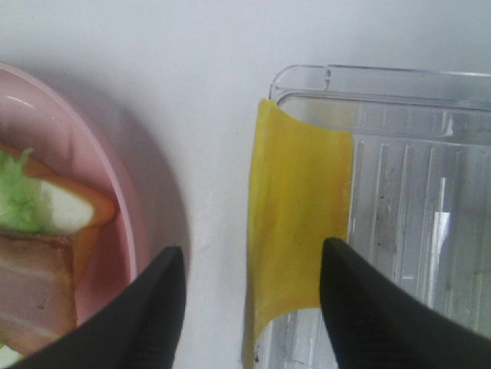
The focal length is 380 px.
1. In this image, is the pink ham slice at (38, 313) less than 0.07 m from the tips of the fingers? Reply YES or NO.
NO
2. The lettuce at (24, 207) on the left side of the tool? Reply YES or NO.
YES
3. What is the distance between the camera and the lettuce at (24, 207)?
0.174 m
